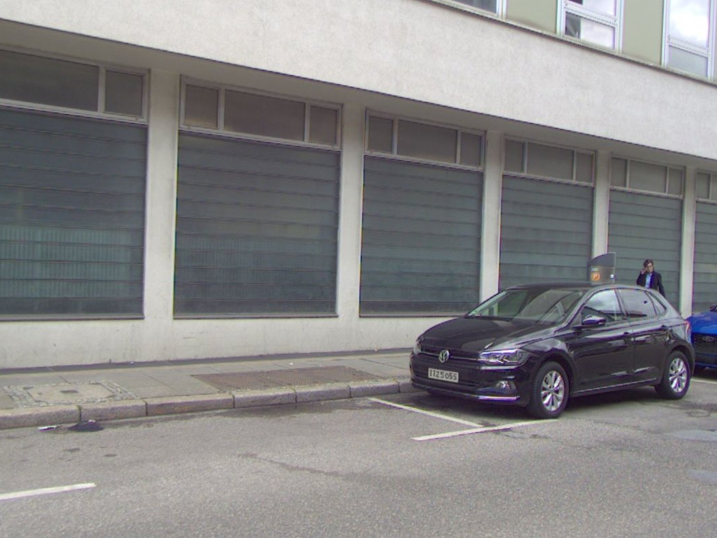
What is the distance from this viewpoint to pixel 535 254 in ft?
47.8

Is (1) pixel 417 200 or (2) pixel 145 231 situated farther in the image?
(1) pixel 417 200

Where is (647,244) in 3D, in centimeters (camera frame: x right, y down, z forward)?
(662, -55, 1697)

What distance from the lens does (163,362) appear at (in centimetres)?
878

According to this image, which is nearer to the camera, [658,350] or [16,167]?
[16,167]

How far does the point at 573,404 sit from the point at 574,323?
89 centimetres

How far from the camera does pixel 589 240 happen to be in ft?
50.9

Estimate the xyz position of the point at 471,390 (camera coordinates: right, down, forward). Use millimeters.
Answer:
(1203, 1274, 7623)

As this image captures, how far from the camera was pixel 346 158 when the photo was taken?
11.3 m

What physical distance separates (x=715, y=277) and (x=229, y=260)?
14036mm

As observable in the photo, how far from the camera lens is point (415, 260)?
12.6m

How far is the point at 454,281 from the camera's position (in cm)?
1306

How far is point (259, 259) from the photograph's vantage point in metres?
10.6

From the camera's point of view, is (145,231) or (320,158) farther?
(320,158)

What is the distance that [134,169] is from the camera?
920 cm

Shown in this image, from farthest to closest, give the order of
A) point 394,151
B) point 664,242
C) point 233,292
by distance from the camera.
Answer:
1. point 664,242
2. point 394,151
3. point 233,292

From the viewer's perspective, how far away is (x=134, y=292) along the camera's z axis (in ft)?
29.9

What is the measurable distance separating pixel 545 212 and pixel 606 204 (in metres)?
2.10

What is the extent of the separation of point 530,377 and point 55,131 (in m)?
6.52

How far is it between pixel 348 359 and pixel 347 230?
2.30 meters

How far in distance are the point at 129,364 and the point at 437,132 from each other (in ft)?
25.0

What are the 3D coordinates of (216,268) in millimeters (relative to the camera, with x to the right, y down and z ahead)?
(-2213, -13, 10244)

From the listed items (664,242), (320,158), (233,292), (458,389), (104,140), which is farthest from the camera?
(664,242)
